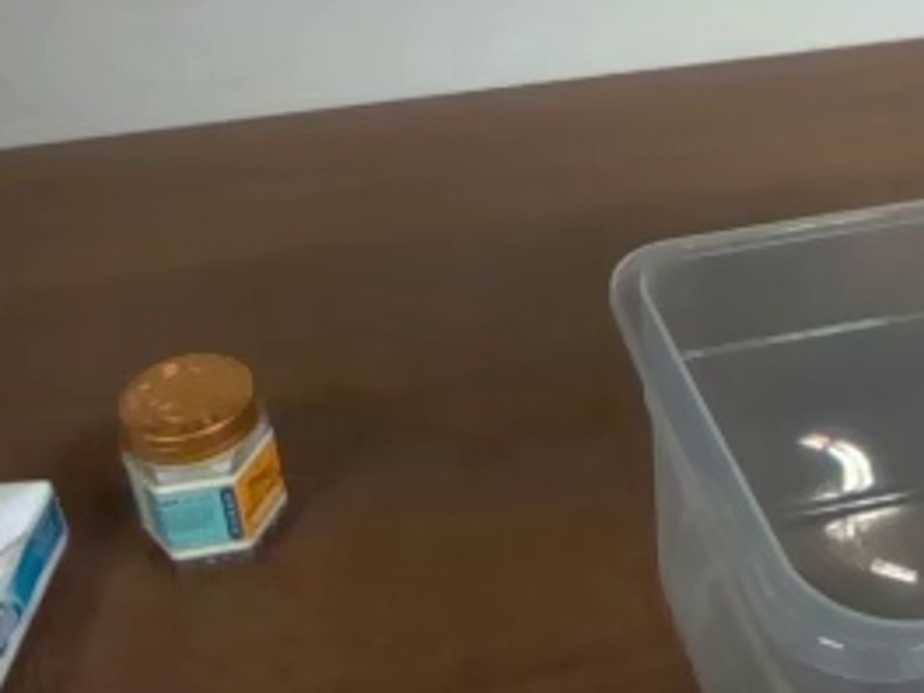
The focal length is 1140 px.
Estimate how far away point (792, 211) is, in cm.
49.9
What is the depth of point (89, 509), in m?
0.359
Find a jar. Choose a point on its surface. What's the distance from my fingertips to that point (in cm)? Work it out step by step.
Where the fingertips would meet: at (500, 618), depth ≈ 9.5 cm
Jar: at (201, 453), depth ≈ 31.7 cm
Ahead = object depth - fingertip depth = 31.7 - 9.5 = 22.2 cm
Right of the fingertips ≈ -8.6 cm
Down from the fingertips ≈ 3.3 cm
Straight-line distance = √(ahead² + right² + down²) = √(22.2² + (-8.6)² + 3.3²) = 24.0 cm
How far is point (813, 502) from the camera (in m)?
0.333
